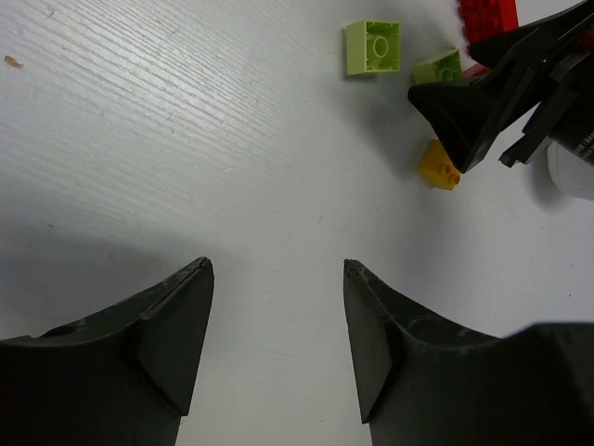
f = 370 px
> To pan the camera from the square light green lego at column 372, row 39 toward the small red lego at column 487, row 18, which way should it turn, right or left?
right
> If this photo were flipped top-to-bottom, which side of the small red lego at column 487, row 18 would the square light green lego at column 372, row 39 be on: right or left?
left
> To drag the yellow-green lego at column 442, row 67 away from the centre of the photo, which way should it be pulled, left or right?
right
